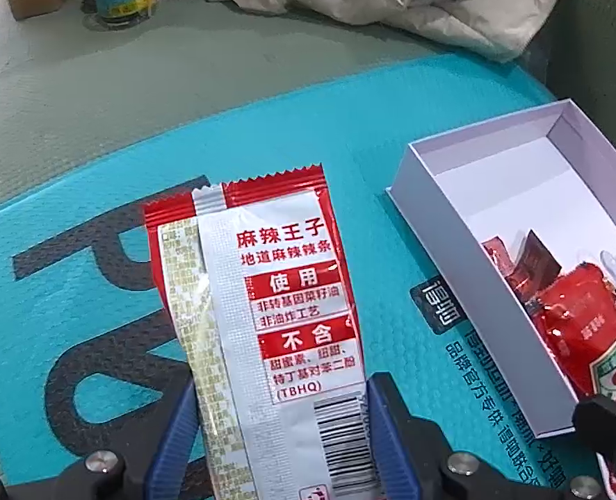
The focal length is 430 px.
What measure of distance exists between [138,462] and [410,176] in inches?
10.43

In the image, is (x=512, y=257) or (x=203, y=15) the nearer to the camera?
(x=512, y=257)

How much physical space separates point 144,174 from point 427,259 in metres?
0.232

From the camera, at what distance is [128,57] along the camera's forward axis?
0.420 meters

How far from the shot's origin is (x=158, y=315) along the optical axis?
26.9 centimetres

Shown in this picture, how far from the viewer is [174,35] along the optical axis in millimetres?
447

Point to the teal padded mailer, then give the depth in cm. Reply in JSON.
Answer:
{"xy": [76, 264], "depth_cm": 28.1}

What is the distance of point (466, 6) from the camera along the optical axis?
42.1 centimetres

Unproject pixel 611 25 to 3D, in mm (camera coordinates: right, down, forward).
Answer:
(355, -262, 351)

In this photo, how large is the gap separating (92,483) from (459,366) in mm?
250

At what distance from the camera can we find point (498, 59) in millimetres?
445

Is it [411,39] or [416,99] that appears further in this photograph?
[411,39]

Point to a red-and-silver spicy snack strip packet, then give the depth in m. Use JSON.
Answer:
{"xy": [270, 361], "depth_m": 0.114}

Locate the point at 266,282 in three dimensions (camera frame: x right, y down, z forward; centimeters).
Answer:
(-1.2, 0.9, 12.0)

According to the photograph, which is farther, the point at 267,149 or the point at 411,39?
the point at 411,39

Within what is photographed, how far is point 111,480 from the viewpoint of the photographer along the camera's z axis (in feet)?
0.216

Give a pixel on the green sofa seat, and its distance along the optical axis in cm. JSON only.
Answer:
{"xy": [187, 90], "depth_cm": 39.0}

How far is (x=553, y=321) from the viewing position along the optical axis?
0.367 ft

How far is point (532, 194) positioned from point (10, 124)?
0.524 m

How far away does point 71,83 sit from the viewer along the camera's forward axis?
1.297 feet
